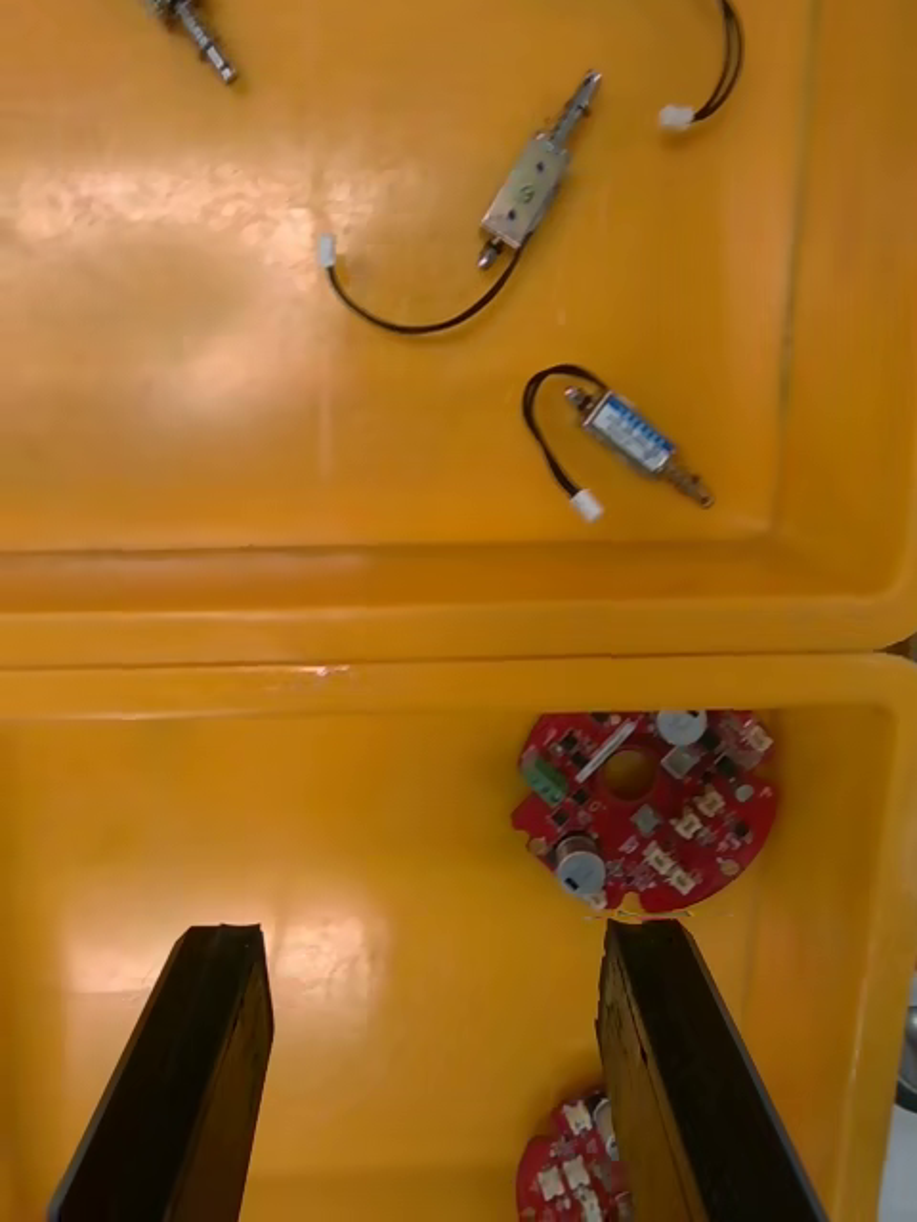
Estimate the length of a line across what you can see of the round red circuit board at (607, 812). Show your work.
Actual size ≈ 9.2 cm
Edge pixels: (514, 812), (774, 812)
Apparent size = 774 − 514 = 260 px
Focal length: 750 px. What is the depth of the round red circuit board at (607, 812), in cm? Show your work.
Depth = focal length × actual size ÷ apparent size = 750 × 9.2 ÷ 260 = 26.5 cm
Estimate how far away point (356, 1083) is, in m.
0.302
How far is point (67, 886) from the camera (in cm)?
28.0
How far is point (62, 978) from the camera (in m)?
0.289
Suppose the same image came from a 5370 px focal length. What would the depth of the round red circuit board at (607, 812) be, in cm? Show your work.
Depth = focal length × actual size ÷ apparent size = 5370 × 9.2 ÷ 260 = 190.0 cm
